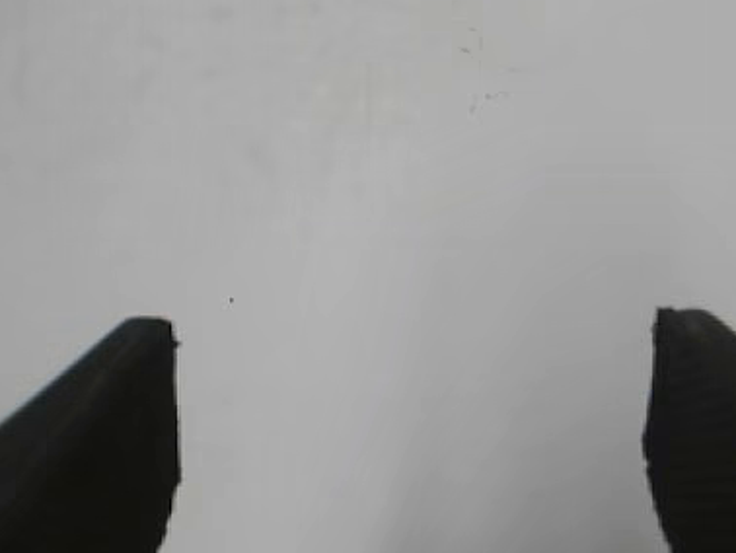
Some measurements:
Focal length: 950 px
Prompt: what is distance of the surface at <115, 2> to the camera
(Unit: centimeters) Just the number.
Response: 49.2

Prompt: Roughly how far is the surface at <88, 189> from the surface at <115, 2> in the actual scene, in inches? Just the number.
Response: 4.7

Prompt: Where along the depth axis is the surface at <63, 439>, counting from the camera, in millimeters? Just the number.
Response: 92

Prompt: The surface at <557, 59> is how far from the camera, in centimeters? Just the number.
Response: 45.2

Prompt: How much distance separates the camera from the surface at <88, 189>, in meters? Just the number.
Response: 0.429

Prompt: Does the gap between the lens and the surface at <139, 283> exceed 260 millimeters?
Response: yes

